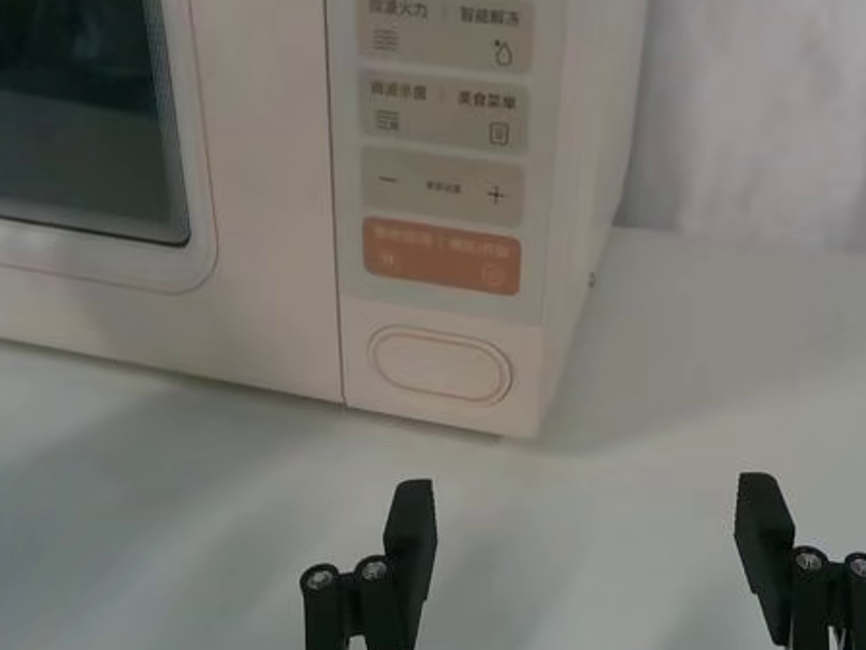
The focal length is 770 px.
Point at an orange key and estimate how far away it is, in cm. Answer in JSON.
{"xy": [439, 256], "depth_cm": 27.2}
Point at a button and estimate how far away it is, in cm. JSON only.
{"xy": [439, 364], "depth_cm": 29.2}
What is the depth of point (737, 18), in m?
0.553
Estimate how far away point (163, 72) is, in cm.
27.0
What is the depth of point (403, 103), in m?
0.251
